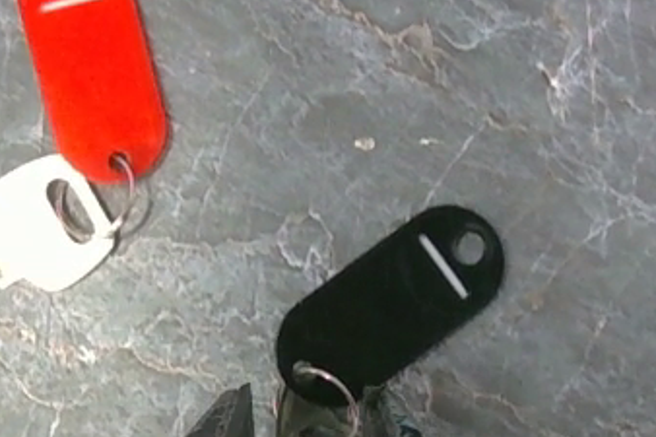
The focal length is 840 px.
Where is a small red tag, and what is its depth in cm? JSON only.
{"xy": [76, 2], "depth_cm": 16.4}
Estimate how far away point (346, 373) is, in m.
0.161
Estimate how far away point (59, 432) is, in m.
0.169
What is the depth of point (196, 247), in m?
0.166
